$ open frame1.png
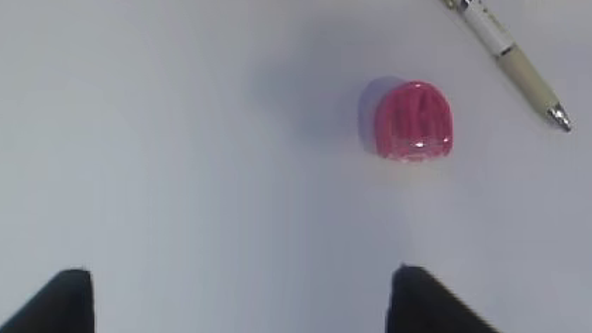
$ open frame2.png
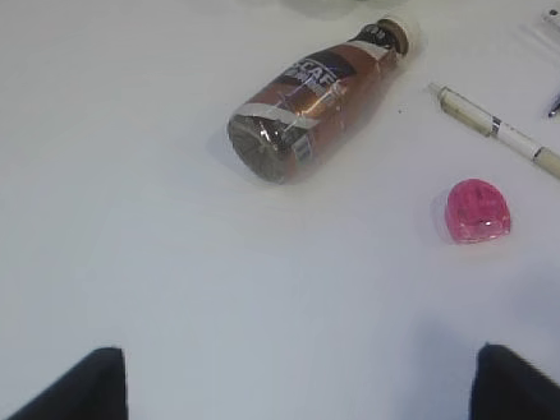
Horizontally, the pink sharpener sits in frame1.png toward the right.
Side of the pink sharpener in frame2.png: right.
